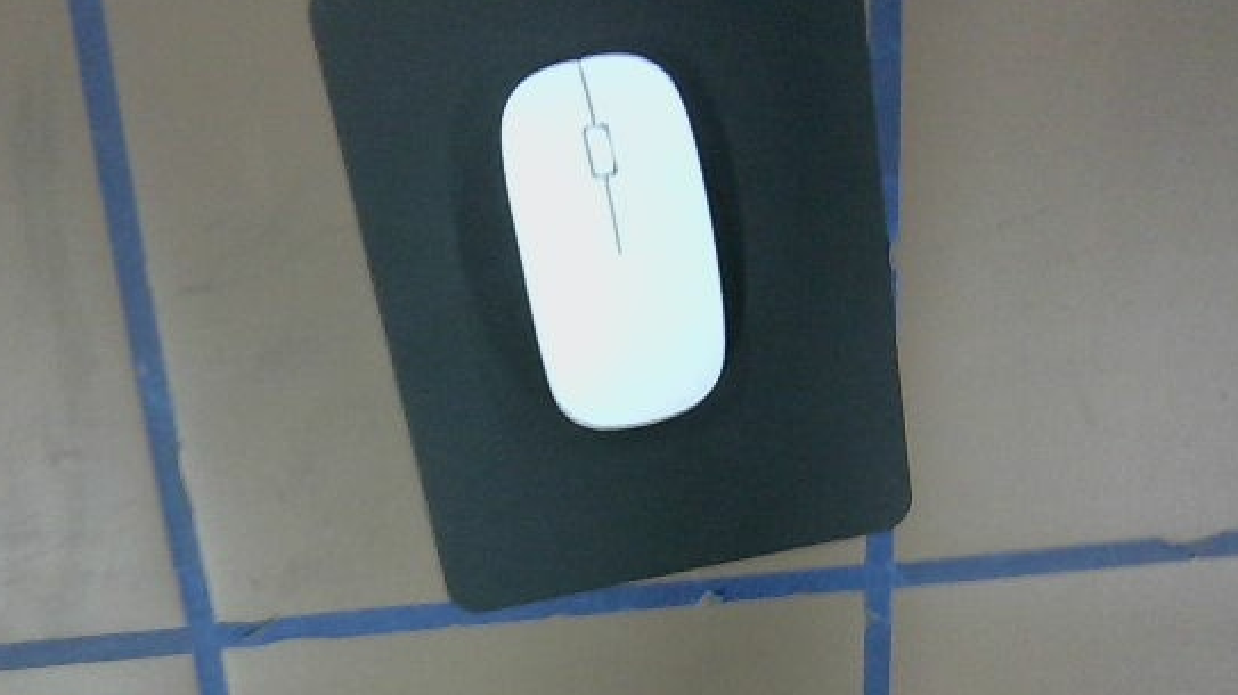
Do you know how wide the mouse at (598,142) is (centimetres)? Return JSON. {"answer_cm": 6.5}
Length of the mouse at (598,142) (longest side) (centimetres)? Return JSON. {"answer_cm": 12.2}
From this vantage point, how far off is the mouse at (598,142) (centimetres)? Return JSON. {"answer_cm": 34.2}
